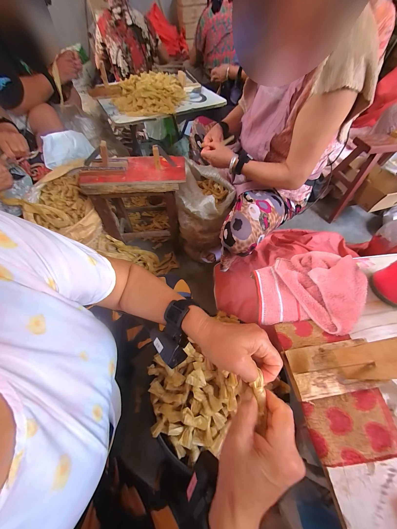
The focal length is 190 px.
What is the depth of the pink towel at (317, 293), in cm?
38.7
